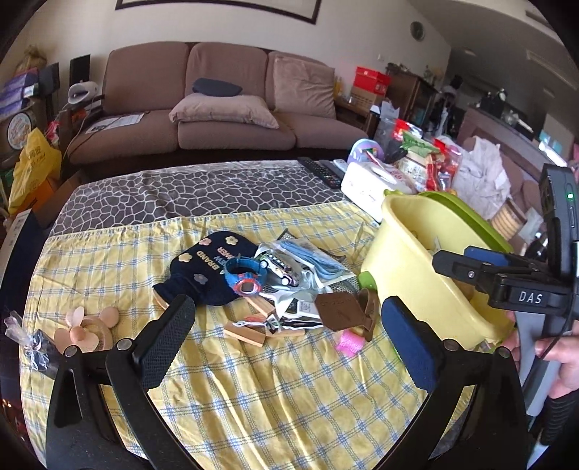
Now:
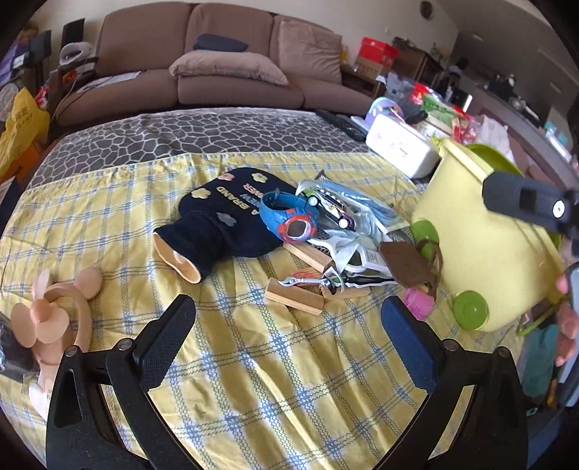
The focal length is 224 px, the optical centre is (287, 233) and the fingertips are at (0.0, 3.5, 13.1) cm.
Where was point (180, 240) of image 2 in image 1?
[167, 295]
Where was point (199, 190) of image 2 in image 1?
[184, 255]
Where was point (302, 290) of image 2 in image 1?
[249, 329]
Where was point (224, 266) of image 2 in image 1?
[199, 311]
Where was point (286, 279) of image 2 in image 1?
[238, 322]
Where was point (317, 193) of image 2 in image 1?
[266, 258]
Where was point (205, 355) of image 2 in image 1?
[181, 366]
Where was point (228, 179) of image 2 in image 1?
[206, 243]
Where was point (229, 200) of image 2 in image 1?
[205, 262]
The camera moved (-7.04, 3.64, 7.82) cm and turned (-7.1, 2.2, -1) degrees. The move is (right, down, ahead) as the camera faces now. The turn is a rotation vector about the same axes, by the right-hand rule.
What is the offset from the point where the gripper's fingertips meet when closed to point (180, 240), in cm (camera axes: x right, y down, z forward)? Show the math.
In image 1: (167, 295)
Lens distortion: too large to triangulate
Depth by eye ≈ 15.3 cm
Right of the camera ≈ -8.0 cm
Down from the camera ≈ 0.6 cm
From the fingertips = (right, down, depth) − fingertips = (-8.0, 0.6, 15.3) − (0.0, 3.5, 13.1) = (-8.0, -2.9, 2.2) cm
If I closed now, would that point be between the fingertips? no
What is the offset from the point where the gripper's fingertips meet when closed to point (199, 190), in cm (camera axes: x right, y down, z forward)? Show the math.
In image 1: (184, 255)
Lens distortion: too large to triangulate
Depth by eye ≈ 21.9 cm
Right of the camera ≈ -9.2 cm
Down from the camera ≈ -4.5 cm
From the fingertips = (right, down, depth) − fingertips = (-9.2, -4.5, 21.9) − (0.0, 3.5, 13.1) = (-9.2, -8.0, 8.8) cm
If I closed now, would that point be between the fingertips? no
